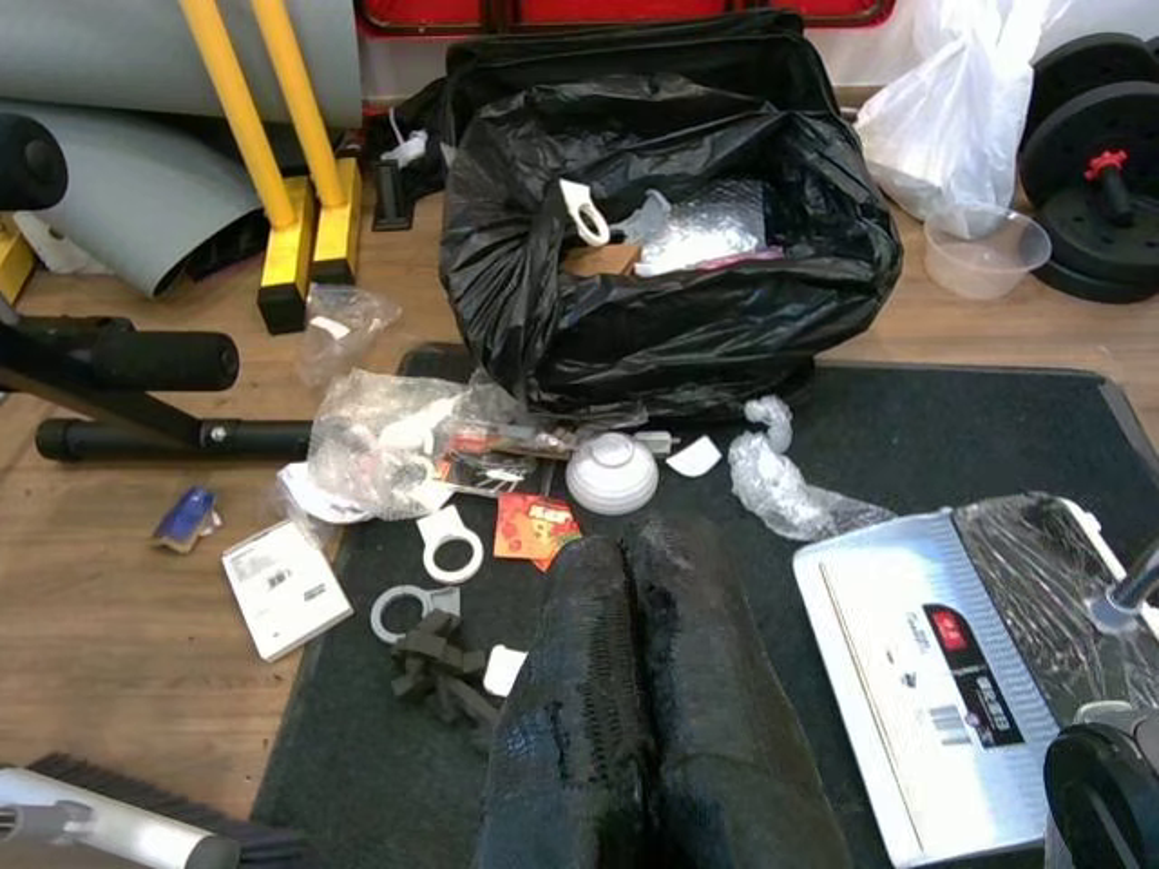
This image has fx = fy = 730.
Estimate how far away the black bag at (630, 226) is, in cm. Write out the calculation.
Real size ≈ 48.8 cm
Edge pixels: (443, 249), (878, 198)
Size in the image = √((878 - 443)² + (249 - 198)²) = 438 px
Depth = focal length · real size / size in the image = 730 · 48.8 / 438 = 81.3 cm
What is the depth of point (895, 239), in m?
0.81
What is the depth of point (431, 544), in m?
0.81
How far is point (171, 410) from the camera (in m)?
0.80
